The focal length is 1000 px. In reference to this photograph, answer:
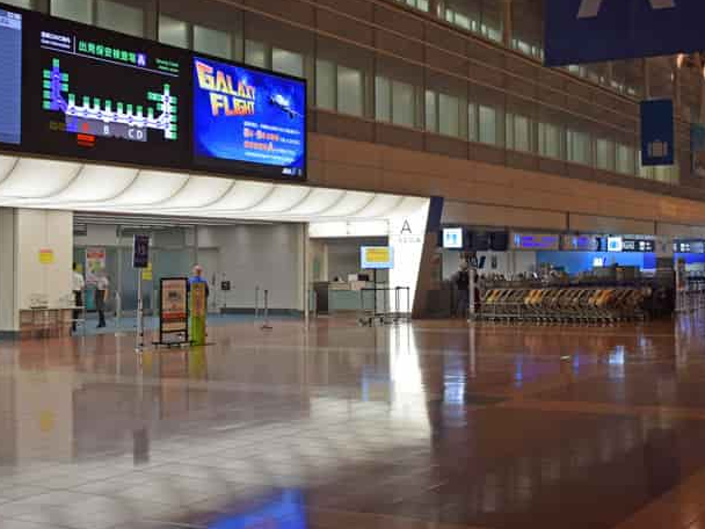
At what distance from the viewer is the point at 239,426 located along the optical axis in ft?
34.3

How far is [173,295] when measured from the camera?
66.3 ft

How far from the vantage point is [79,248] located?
102 ft

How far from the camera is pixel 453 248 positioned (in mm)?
33095

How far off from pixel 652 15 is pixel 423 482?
4425 mm

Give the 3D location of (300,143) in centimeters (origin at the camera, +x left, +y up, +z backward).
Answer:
(125, 298, -2466)

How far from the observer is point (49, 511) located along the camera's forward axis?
7028 millimetres

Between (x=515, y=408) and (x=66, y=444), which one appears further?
(x=515, y=408)

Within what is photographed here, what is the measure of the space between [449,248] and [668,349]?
15.0 metres

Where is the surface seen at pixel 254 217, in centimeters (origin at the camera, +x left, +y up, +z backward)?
(288, 140, -2985)

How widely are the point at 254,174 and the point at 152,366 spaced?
297 inches

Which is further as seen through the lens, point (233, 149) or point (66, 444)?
point (233, 149)

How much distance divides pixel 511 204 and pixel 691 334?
13268mm

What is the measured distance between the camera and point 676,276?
97.4ft

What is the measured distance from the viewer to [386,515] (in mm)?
6631

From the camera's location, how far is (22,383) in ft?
47.9

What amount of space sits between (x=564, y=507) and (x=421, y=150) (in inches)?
962

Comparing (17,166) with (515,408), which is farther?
(17,166)

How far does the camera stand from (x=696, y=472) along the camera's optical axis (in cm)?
765

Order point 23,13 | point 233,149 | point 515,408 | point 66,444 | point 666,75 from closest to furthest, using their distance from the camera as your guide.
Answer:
point 66,444
point 515,408
point 23,13
point 233,149
point 666,75

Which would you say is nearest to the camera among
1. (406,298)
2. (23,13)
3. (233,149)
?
(23,13)

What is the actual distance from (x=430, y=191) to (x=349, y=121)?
411 cm

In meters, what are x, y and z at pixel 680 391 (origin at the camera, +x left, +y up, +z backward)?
(-4.16, -1.61, -12.50)
